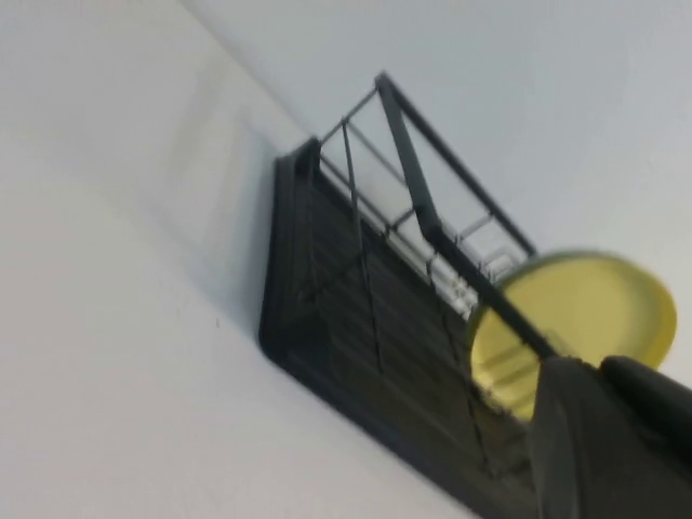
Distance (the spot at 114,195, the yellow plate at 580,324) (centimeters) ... 42.0
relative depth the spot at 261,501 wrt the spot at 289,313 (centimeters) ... -11.1
